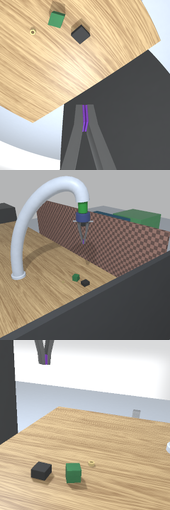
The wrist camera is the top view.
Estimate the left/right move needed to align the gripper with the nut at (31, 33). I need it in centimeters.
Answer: 13.4 centimeters left
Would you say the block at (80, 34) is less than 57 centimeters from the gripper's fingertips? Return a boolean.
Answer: True
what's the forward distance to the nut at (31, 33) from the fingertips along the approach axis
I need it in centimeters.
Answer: 26.1 centimeters
